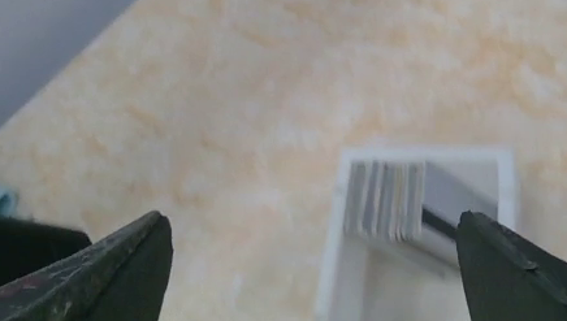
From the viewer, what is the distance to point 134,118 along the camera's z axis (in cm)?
60.1

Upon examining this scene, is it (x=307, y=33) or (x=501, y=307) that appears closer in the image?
(x=501, y=307)

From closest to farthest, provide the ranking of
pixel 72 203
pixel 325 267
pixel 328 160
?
pixel 325 267 < pixel 328 160 < pixel 72 203

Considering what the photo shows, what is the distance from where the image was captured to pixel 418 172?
0.38 metres

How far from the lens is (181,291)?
47.8cm

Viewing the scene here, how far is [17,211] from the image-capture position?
58.5 cm

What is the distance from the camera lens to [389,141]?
0.49 meters

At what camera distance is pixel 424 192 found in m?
0.37

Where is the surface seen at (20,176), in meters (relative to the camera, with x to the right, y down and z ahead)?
(-0.273, 0.016, 0.610)

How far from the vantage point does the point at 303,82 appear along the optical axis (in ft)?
1.81

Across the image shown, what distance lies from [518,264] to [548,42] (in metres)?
0.45

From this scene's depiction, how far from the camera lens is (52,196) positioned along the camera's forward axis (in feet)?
1.91

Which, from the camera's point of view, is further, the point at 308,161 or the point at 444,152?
the point at 308,161

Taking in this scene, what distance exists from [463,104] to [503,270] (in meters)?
0.39

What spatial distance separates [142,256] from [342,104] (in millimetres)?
410

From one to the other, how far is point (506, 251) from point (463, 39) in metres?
0.45

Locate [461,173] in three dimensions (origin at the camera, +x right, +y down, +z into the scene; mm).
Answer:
(122, 9, 378)

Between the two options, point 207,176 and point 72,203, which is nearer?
point 207,176

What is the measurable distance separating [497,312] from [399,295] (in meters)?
0.31

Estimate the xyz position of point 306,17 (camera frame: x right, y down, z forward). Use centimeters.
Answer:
(2.5, -15.3, 59.8)

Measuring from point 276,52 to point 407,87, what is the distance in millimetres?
150

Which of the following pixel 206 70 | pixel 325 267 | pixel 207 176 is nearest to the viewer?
pixel 325 267

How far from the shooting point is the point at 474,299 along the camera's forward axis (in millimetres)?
135
